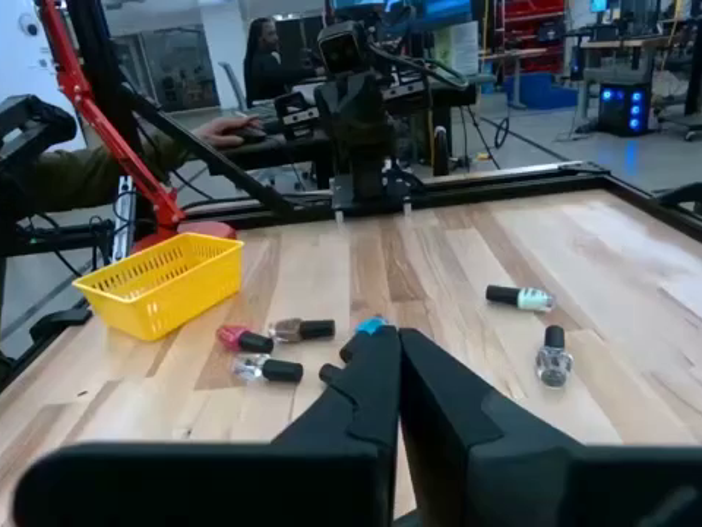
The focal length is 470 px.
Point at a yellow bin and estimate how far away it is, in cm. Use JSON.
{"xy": [139, 302], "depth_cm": 44.5}
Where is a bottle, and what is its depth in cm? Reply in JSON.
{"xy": [555, 360], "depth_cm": 36.4}
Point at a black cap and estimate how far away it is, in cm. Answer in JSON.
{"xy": [315, 328], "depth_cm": 44.5}
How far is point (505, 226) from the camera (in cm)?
64.5
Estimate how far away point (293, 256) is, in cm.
63.4
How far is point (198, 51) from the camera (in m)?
3.937
